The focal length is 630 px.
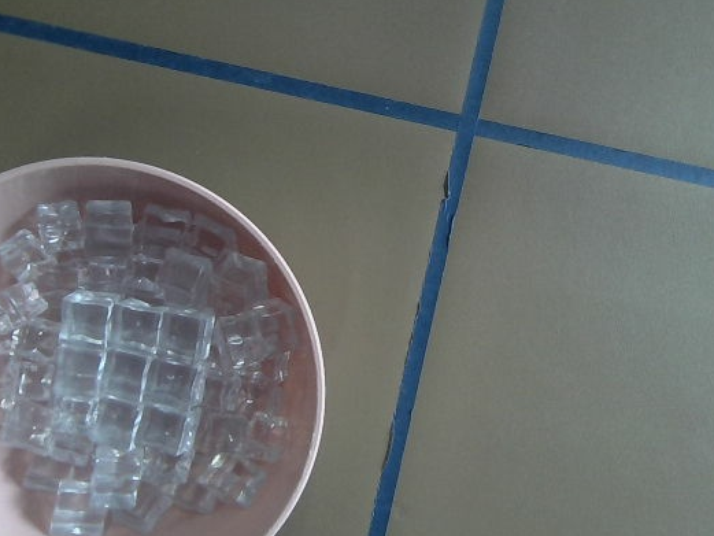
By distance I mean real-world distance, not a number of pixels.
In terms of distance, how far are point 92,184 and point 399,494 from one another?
9.46 inches

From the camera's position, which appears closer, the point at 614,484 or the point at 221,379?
the point at 221,379

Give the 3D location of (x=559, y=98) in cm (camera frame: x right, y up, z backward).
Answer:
(11.8, 9.9, -36.1)

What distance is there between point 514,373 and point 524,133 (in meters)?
0.140

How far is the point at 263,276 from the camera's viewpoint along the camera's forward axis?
32.3 centimetres

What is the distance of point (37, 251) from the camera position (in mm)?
323

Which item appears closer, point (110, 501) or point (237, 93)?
point (110, 501)

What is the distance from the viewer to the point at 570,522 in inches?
14.76

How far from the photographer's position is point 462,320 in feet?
1.213

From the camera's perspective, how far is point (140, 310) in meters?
0.314

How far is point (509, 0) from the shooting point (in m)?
0.359

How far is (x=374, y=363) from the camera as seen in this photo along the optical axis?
37.3cm

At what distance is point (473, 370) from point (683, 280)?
0.441 feet

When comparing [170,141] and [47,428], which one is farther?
[170,141]

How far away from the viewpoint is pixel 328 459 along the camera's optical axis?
1.237 ft

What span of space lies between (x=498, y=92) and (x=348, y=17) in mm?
96

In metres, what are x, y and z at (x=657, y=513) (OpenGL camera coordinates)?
(0.179, -0.146, -0.373)

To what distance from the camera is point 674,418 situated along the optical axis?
0.370m

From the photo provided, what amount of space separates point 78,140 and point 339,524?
27.0cm

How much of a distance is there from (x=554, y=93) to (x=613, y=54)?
41mm

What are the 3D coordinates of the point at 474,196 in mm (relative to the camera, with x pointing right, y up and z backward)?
(69, 42, -365)
